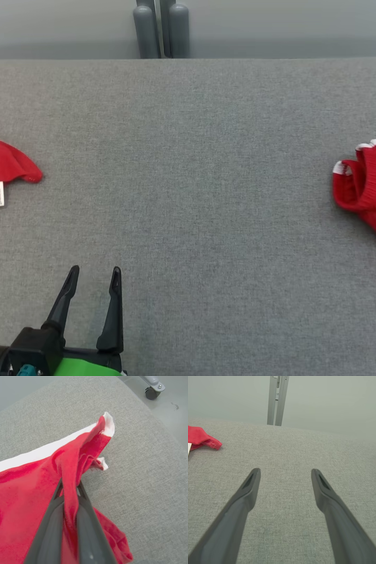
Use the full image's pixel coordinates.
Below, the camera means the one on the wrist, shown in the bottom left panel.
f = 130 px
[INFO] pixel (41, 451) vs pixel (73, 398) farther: pixel (73, 398)
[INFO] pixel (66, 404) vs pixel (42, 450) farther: pixel (66, 404)
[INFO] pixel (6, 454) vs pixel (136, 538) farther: pixel (6, 454)
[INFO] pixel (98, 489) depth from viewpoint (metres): 0.18
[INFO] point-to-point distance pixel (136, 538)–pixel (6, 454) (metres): 0.24
